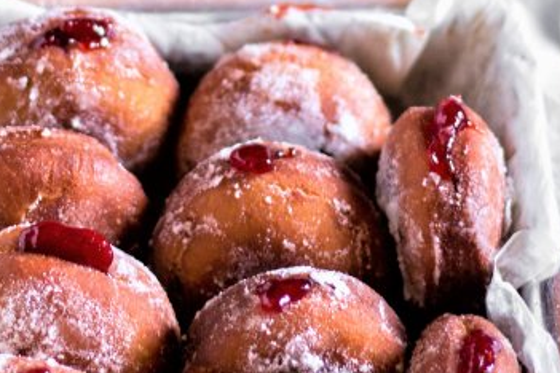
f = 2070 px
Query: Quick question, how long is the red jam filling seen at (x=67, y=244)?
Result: 3.2 cm
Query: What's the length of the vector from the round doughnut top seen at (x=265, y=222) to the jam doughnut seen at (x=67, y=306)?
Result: 7.8 cm
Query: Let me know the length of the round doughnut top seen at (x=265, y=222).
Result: 7.6 cm
